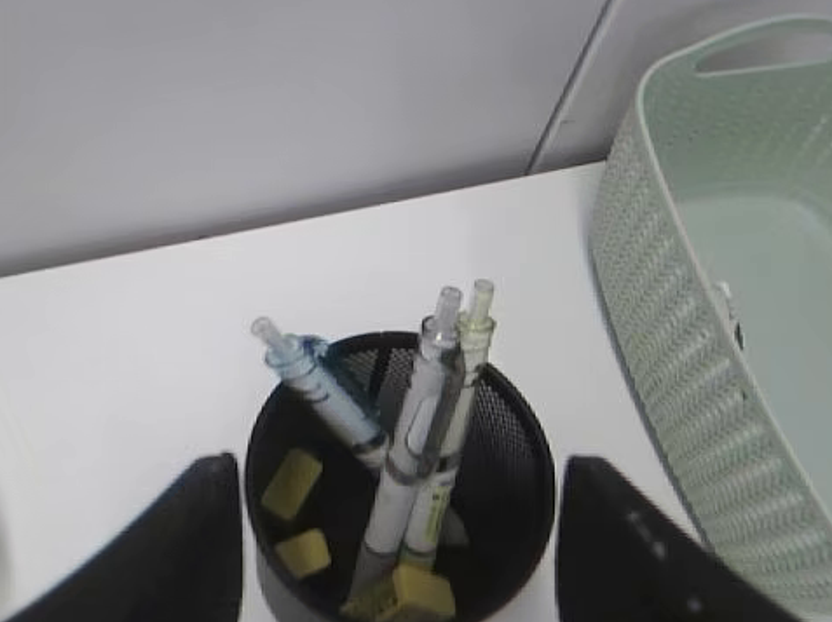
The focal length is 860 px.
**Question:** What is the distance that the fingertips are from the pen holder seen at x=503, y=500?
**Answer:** approx. 5.8 inches

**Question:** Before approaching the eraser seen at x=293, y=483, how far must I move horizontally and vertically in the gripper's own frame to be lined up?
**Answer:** left: 1.2 inches, down: 2.9 inches

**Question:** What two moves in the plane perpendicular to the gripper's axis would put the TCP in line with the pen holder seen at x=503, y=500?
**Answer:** right: 1.3 inches, down: 3.1 inches

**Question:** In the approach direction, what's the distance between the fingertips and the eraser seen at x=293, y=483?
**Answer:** approx. 4.8 inches

